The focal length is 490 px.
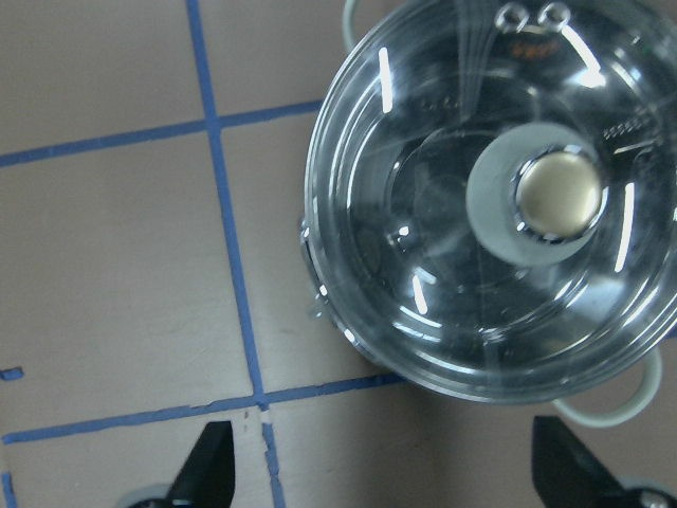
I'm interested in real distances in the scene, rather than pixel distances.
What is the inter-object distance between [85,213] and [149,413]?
0.177 metres

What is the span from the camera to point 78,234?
0.407 meters

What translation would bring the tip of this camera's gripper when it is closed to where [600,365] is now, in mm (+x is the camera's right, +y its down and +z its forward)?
(138, 7, 124)

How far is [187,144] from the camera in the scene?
1.313 feet

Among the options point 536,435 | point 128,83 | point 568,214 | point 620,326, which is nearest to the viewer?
point 536,435

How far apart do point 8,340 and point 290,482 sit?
26.8 cm

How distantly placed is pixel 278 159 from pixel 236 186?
0.137 ft

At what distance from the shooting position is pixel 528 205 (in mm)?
241

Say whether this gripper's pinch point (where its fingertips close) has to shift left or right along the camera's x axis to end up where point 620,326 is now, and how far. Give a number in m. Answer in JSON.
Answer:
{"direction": "right", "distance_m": 0.150}

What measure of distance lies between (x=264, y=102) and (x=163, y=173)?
102mm

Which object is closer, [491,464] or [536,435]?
[536,435]

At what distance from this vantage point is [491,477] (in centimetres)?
41.9

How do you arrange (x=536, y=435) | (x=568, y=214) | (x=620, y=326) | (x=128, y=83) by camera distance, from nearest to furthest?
(x=536, y=435) → (x=568, y=214) → (x=620, y=326) → (x=128, y=83)

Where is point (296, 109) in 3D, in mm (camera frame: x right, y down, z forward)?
(-38, -117, 399)

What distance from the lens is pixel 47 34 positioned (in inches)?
15.54

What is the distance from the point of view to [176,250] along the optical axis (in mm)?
408

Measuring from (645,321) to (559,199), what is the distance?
0.345 ft

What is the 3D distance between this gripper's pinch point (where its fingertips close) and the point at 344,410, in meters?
0.267

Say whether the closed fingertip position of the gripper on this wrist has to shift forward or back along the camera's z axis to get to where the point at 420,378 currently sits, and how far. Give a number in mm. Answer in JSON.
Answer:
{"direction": "forward", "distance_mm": 139}

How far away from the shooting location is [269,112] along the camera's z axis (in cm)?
39.9

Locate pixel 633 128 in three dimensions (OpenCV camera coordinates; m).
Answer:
(0.168, -0.072, 0.282)

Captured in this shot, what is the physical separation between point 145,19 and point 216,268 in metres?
0.209

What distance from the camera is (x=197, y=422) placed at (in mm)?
417

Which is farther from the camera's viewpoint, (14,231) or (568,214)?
(14,231)

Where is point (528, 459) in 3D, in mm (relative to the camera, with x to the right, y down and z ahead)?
(158, 177, 418)

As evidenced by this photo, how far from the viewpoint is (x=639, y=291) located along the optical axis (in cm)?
28.4

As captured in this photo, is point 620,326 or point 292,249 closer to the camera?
point 620,326
